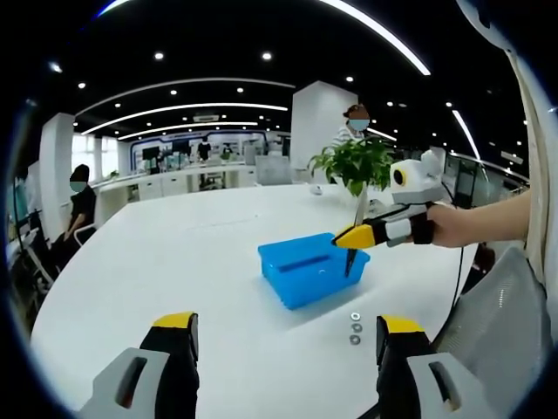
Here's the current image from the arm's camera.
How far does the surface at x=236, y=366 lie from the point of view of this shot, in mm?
158 mm or so.
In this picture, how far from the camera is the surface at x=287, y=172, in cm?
236.2 cm, roughly.
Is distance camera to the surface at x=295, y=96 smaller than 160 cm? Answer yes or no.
No
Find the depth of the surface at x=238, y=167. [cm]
Roughly 267.7 cm from the viewpoint.
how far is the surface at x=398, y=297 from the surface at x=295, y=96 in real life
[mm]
About 4144 mm apart.
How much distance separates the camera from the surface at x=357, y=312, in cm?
Depth: 24.4 cm.
